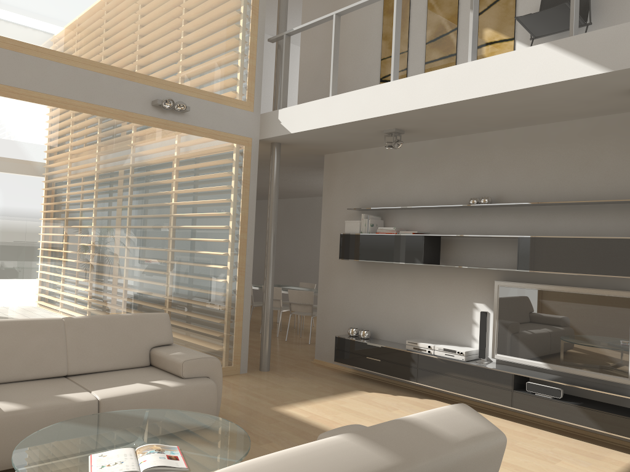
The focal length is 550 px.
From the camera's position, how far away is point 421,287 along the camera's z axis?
5882 millimetres

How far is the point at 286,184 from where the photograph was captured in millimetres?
10547

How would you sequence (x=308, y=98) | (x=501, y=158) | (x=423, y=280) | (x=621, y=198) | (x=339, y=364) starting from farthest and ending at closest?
(x=308, y=98) → (x=339, y=364) → (x=423, y=280) → (x=501, y=158) → (x=621, y=198)

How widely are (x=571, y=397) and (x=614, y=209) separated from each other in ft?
5.28

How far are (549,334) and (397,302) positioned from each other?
1756mm

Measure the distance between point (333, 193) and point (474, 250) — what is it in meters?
2.16

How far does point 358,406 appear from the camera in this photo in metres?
5.12

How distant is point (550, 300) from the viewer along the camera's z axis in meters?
4.77

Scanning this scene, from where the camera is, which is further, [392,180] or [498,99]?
[392,180]

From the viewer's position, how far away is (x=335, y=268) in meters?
6.86

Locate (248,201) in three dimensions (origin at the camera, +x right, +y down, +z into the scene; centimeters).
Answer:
(-76, -39, 625)

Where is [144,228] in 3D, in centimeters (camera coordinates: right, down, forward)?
(-169, -8, 540)

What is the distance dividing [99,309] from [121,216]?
905 mm

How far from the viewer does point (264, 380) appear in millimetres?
5941

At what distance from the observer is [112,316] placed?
4400 millimetres

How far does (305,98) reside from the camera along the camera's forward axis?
7462 mm

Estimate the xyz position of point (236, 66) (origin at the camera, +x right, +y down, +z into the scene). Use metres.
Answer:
(-0.88, -1.90, 6.12)

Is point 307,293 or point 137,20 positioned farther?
point 307,293

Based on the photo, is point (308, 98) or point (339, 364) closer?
point (339, 364)

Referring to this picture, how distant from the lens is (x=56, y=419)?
11.0ft

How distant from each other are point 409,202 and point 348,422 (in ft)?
8.36

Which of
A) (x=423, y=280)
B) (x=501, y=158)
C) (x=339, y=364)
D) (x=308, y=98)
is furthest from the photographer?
(x=308, y=98)

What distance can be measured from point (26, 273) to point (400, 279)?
372 centimetres
